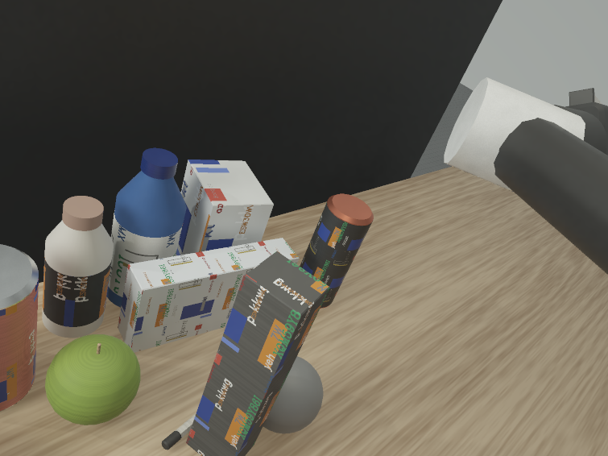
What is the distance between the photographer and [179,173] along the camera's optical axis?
958 mm

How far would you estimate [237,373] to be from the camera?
1.161 ft

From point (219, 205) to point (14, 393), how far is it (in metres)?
0.224

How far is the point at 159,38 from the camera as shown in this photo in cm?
75.4

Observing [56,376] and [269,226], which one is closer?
[56,376]

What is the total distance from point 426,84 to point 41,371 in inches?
47.98

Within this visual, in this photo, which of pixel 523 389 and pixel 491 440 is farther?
pixel 523 389

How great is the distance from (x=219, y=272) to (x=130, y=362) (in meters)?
0.112

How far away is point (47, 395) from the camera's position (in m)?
0.385

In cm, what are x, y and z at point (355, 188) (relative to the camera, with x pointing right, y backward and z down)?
(15.0, -148.7, -11.4)

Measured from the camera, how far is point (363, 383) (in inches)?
21.03

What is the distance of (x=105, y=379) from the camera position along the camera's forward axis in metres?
0.380

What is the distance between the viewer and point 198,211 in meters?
0.512

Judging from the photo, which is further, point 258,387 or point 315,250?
point 315,250

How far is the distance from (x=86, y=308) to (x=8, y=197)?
0.399m

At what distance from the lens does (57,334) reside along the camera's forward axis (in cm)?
46.3

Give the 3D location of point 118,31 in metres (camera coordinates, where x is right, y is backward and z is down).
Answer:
(-0.254, -0.706, -0.270)
